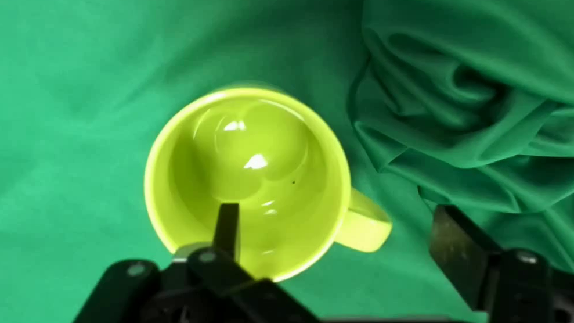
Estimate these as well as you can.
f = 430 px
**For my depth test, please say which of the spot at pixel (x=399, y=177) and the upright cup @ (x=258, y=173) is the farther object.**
It would be the spot at pixel (x=399, y=177).

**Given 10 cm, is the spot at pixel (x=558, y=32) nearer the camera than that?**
no

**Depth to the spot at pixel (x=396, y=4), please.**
Roughly 21.6 cm from the viewpoint.

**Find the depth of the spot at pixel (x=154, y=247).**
It's 27.9 cm away.

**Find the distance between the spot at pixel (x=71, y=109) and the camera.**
Approximately 25.3 cm.

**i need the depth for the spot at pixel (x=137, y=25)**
Estimated at 24.6 cm.

